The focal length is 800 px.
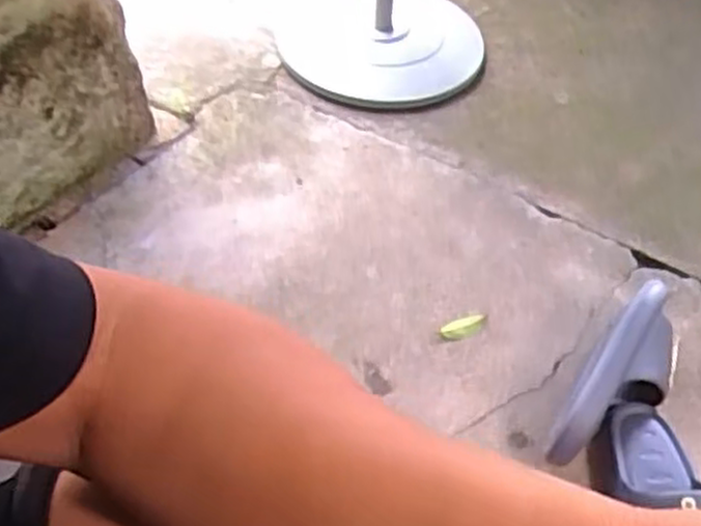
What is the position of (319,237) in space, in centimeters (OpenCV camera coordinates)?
(-4.5, -3.9, 119.5)

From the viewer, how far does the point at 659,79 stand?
4.963 ft

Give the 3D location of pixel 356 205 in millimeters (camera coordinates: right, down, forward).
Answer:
(9, -89, 1254)

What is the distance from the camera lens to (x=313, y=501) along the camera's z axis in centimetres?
31.5

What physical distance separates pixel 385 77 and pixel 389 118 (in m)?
0.10

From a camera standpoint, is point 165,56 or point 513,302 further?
point 165,56

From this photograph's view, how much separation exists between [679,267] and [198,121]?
0.81m

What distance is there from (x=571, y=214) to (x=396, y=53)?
1.469ft

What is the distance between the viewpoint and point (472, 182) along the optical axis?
129.6cm

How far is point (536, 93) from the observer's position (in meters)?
1.45

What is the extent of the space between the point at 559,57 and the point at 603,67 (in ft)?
0.28

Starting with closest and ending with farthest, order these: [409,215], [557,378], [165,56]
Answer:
[557,378], [409,215], [165,56]

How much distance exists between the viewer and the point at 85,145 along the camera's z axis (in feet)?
3.94

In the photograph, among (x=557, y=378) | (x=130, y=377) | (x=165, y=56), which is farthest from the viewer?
(x=165, y=56)

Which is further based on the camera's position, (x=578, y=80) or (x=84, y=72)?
(x=578, y=80)

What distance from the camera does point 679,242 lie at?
1215mm

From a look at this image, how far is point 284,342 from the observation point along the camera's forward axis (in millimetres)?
350

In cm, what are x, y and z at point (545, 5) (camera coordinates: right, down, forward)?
(41.0, -54.0, 165.2)

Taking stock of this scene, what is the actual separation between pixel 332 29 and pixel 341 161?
1.128 feet

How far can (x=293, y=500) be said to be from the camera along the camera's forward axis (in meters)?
0.32

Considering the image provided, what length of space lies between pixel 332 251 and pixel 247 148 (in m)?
0.28

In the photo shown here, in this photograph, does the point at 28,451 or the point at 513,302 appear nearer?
the point at 28,451

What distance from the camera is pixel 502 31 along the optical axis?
1.59 m
